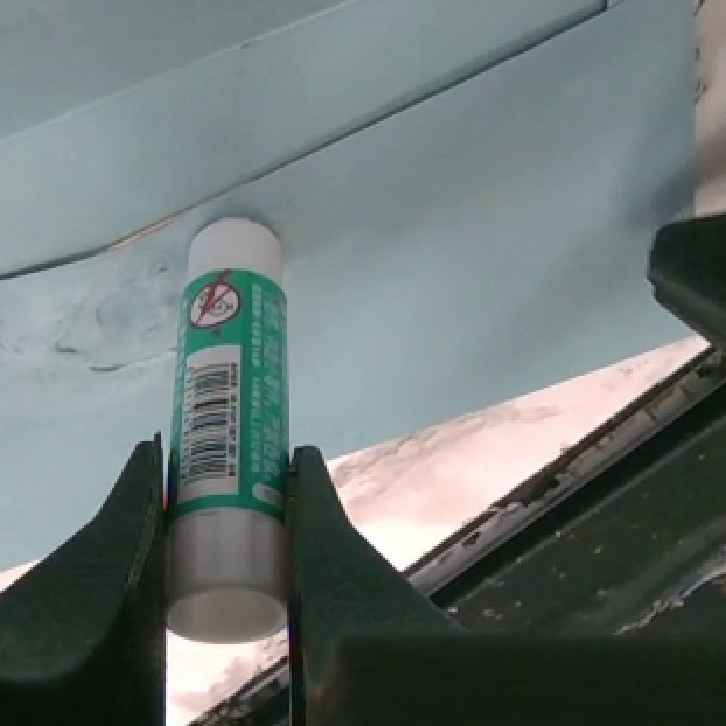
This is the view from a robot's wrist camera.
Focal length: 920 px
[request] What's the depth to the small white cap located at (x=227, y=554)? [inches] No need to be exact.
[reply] 5 inches
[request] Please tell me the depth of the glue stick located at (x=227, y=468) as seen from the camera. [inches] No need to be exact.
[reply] 5 inches
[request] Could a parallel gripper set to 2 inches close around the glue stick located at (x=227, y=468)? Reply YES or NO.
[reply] YES
